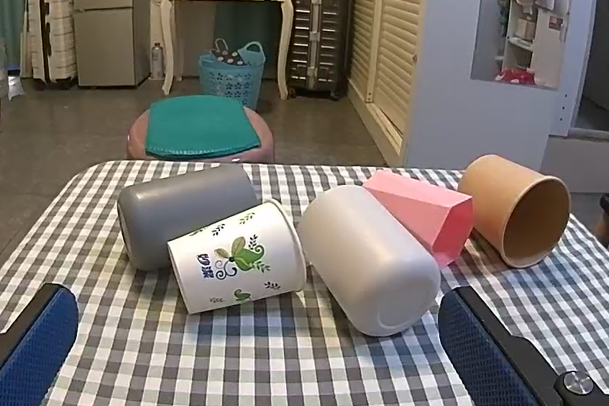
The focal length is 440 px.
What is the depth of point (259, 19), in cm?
260.9
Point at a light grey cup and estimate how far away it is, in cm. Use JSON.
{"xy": [158, 211], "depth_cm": 31.4}
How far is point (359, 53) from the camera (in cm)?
238.4
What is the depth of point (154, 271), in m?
0.34
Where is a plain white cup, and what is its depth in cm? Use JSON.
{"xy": [370, 263], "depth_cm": 26.1}
